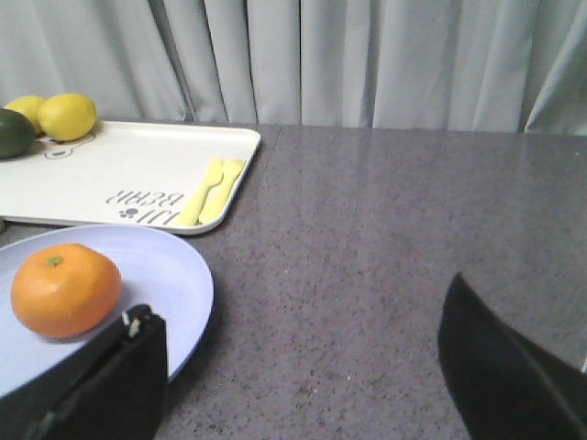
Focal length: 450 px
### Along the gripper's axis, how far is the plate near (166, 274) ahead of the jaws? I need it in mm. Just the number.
256

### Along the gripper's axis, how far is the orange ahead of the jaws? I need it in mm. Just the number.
183

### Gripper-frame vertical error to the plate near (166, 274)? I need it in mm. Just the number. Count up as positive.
-123

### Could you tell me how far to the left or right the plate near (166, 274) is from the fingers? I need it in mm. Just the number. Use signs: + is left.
+115

